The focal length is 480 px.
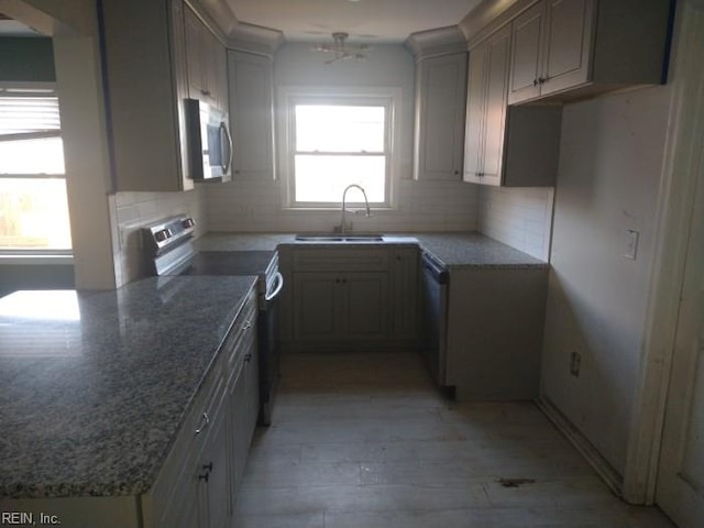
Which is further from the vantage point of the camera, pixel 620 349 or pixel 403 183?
pixel 403 183

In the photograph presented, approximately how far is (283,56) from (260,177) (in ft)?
3.33

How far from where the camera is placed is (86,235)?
2170 millimetres

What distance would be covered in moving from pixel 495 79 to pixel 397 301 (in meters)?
1.68

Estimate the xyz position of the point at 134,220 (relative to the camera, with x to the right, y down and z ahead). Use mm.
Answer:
(-1111, -222, 2451)

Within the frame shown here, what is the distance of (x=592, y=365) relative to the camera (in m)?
2.39

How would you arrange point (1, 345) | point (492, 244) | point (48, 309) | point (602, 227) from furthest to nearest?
point (492, 244) > point (602, 227) > point (48, 309) > point (1, 345)

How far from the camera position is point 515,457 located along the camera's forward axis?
93.9 inches

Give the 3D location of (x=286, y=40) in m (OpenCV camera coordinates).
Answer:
(-0.50, -1.73, 3.70)

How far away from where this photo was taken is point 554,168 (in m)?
2.76

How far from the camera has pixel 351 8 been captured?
115 inches

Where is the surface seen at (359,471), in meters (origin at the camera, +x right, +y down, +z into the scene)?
(0.03, 0.98, 2.27)

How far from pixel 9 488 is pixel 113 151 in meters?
1.71

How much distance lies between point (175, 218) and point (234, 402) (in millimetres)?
1471

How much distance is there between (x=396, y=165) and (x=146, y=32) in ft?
7.65

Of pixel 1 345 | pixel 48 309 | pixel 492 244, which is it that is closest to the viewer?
pixel 1 345

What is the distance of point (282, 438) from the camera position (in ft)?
8.31

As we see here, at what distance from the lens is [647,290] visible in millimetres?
1957

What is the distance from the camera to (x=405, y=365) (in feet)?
11.5

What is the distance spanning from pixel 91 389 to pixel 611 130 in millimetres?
2305

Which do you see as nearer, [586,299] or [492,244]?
[586,299]

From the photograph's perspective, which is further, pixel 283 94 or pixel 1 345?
pixel 283 94

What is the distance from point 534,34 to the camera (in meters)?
2.46
